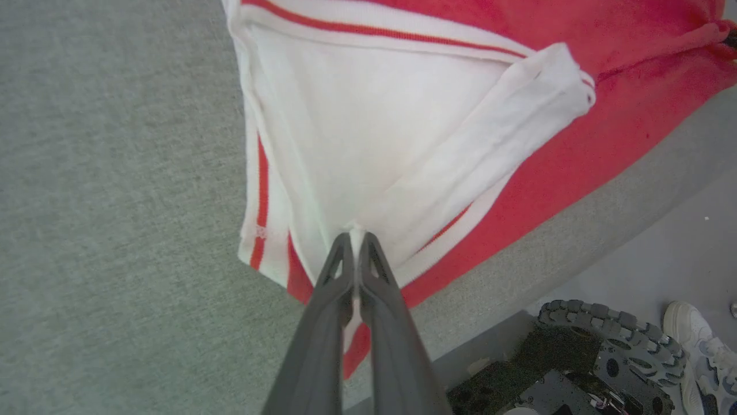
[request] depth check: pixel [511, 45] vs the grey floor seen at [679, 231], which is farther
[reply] The grey floor seen at [679, 231].
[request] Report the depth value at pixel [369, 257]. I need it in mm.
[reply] 96 millimetres.
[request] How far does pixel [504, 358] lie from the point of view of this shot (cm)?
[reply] 49.9 centimetres.
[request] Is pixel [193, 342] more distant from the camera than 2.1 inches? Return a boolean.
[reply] True
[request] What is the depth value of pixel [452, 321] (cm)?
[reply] 14.7 centimetres.
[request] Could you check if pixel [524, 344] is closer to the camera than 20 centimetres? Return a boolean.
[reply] False
